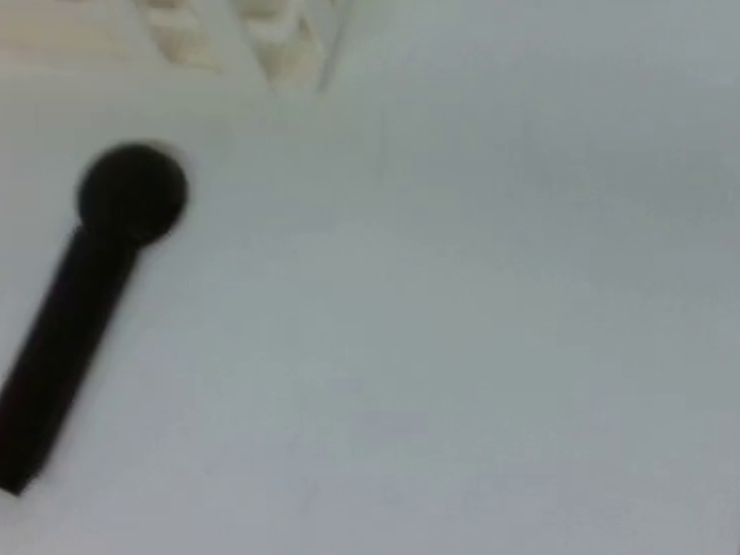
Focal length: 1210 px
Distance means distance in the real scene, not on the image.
Could you work out the distance between point (316, 306) and point (332, 334)? approx 10 millimetres
What's the straight distance from point (204, 481) over to point (445, 358)? approx 73 millimetres
Tell me the distance from the viewpoint to point (316, 306). The depth is 343 millimetres.
How far does point (632, 171) lie from the point of view of this shot? It's about 340 millimetres away.
